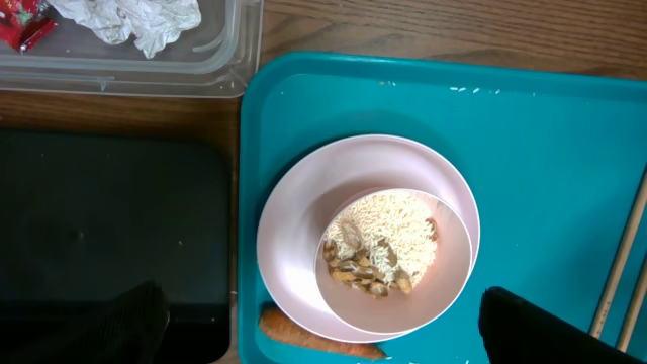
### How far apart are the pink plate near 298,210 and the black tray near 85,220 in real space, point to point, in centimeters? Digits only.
17.7

